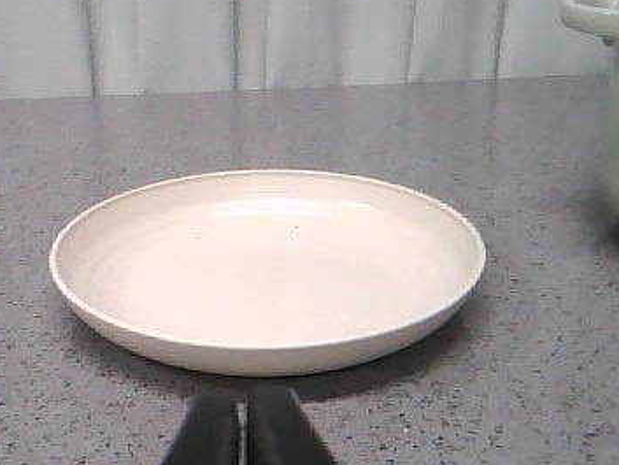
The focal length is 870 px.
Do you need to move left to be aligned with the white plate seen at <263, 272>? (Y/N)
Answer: N
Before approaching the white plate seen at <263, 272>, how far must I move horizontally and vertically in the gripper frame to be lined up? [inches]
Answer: The in-plane displacement from the gripper axis to the white plate seen at <263, 272> amounts to 0.7 in to the right and 3.9 in down.
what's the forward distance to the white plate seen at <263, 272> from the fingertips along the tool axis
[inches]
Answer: Only counting the approach direction, the white plate seen at <263, 272> is forward of the fingertip plane by 10.9 in.
